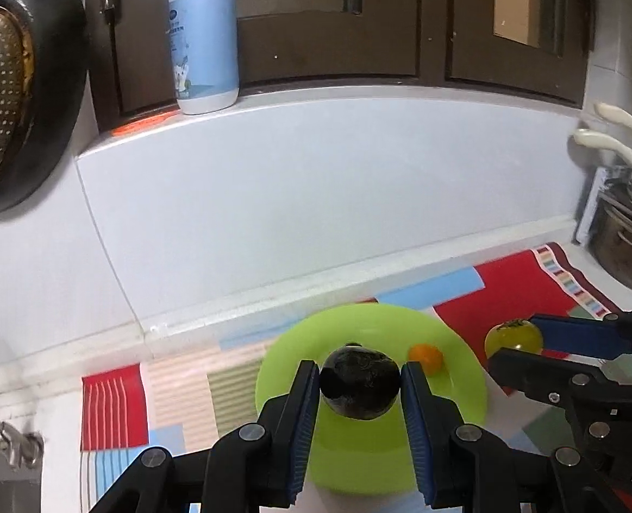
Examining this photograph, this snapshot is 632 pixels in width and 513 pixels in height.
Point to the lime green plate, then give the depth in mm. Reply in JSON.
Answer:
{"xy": [358, 466], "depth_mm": 229}

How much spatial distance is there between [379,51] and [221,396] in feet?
1.341

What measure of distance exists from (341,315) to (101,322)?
0.901ft

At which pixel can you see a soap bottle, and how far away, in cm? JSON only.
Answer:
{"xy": [205, 21], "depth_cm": 21.1}

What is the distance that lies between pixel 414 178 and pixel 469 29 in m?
0.233

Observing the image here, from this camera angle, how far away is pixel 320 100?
0.277m

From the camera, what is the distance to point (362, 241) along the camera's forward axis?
0.372 metres

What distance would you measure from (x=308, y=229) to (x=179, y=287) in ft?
0.483

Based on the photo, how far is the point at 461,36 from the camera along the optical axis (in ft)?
1.088

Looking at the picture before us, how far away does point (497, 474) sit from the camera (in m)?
0.054

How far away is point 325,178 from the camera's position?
0.319 metres

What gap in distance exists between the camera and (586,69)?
40.2 cm

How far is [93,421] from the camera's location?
0.878ft

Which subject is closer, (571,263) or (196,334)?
(196,334)

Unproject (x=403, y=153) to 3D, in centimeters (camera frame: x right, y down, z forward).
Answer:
(8.8, -10.9, 32.8)

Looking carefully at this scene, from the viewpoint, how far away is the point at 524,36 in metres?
0.355

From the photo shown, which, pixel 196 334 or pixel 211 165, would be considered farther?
pixel 196 334

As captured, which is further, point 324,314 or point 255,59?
point 324,314

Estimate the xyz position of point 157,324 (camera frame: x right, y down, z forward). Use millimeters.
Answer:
(-178, 72, 337)
